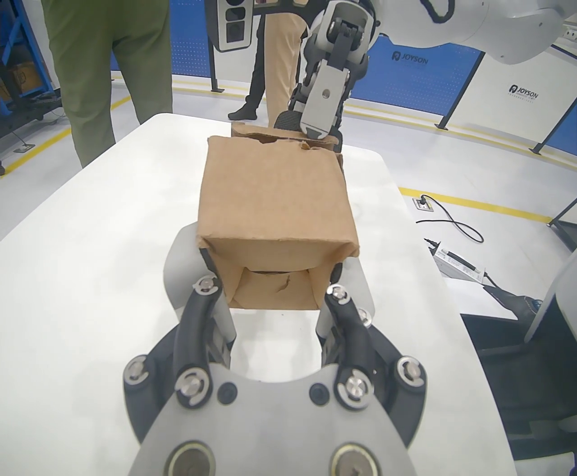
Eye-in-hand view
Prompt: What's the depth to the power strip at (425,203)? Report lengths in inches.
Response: 61.0 in

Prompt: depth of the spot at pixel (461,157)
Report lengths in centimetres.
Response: 212.0 cm

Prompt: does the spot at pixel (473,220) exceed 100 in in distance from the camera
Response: No

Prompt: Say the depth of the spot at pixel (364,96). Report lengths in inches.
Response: 101.6 in

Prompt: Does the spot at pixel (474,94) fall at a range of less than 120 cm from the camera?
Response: No

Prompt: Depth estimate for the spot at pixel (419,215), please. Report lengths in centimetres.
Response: 145.5 cm

